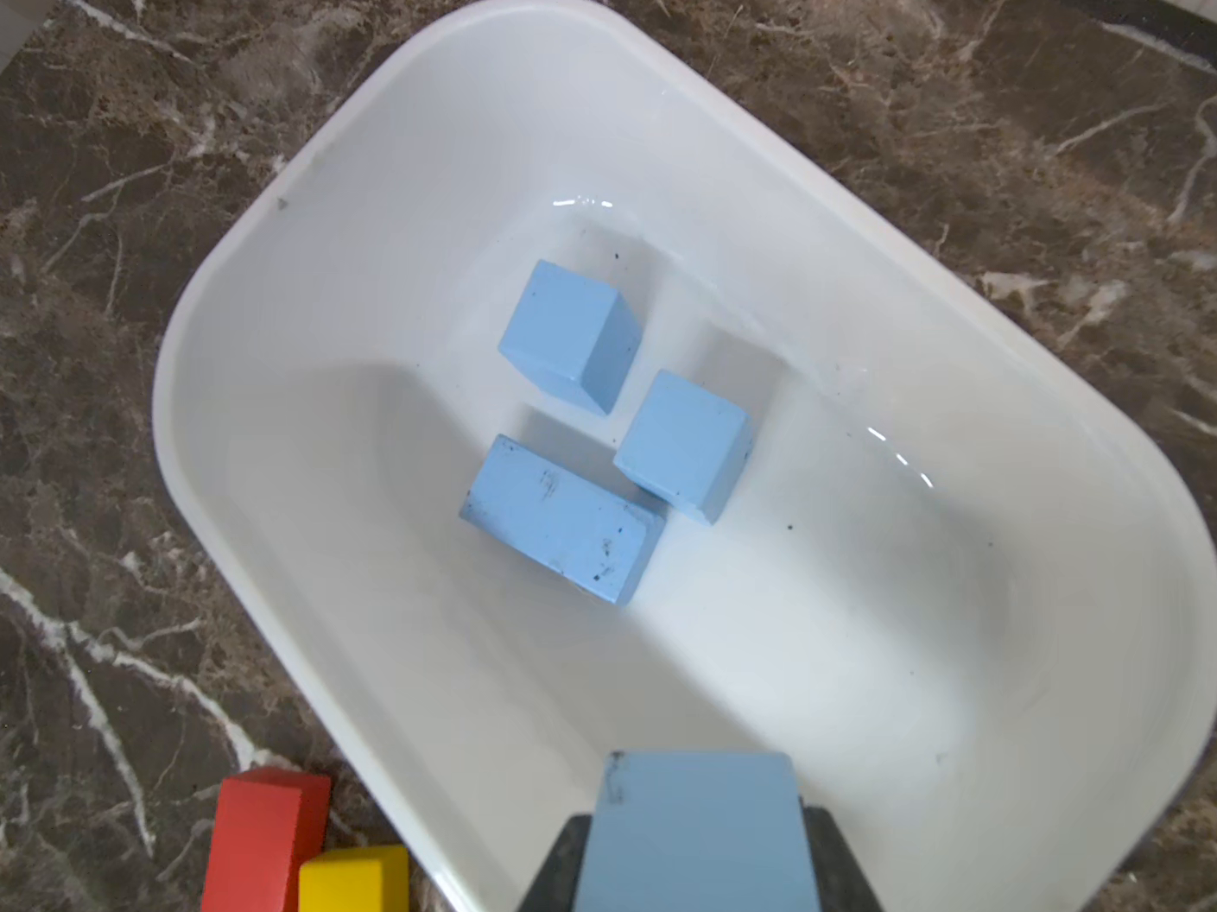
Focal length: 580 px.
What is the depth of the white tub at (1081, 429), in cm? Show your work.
Physical size ~ 24.7 cm
Edge pixels: (236, 221), (1080, 910)
Size in pixels = sqrt((1080 - 236)**2 + (910 - 221)**2) = 1090 px
Distance = focal length * physical size / size in pixels = 580 * 24.7 / 1090 = 13.1 cm
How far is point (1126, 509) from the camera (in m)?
0.121
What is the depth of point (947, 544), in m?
0.177
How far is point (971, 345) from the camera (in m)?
0.129
